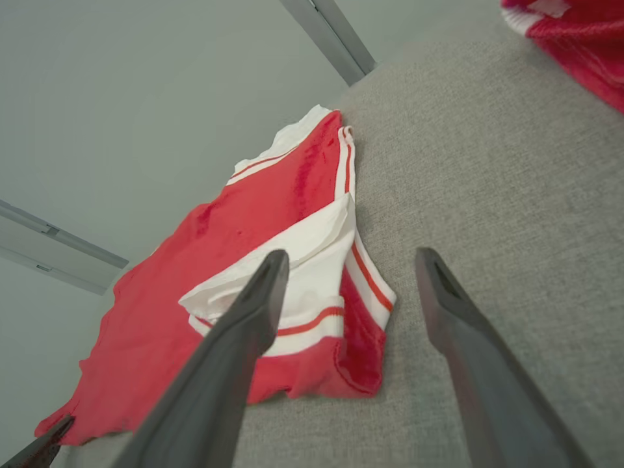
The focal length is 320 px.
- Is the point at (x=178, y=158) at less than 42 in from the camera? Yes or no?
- Yes
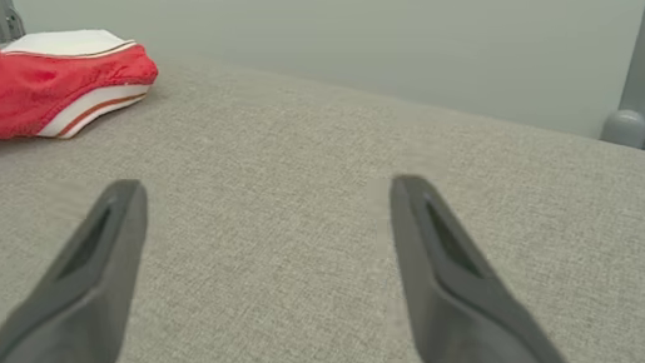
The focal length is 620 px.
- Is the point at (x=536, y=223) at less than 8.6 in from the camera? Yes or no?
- No
